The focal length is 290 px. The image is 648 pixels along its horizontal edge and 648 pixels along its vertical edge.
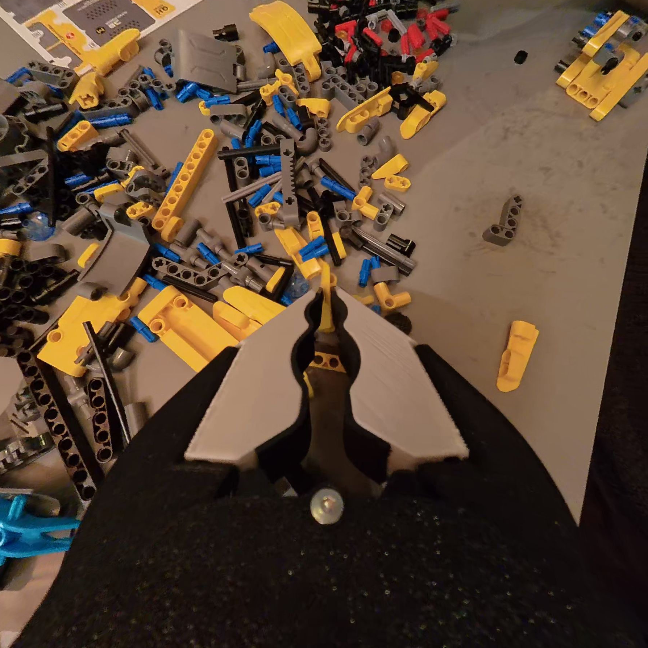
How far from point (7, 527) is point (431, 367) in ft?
0.556

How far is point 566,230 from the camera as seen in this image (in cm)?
17.4

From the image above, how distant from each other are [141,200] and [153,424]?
0.149 metres

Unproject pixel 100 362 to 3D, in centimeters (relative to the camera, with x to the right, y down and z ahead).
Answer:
(-10.5, 1.8, 13.9)

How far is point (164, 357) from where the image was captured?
15.3 cm

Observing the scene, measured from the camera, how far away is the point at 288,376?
0.084 m

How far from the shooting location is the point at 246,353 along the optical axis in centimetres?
9.3

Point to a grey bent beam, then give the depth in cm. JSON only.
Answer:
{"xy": [504, 224], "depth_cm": 16.6}

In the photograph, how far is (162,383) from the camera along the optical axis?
0.150m

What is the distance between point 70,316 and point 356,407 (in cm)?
15.6

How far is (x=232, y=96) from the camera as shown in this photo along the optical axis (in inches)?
7.52

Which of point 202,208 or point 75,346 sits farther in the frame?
point 202,208

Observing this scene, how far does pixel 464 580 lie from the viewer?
4.4 cm

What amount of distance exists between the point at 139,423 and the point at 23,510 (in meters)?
0.048

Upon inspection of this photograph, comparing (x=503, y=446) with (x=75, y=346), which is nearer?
(x=503, y=446)

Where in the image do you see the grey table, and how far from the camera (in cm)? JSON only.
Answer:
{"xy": [489, 167], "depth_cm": 18.3}

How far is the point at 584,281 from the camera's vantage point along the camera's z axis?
16.7cm

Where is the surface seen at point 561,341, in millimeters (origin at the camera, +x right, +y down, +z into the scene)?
(131, 10, 159)

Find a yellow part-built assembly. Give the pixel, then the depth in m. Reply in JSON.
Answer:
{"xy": [602, 71], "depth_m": 0.179}

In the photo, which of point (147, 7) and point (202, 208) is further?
point (147, 7)
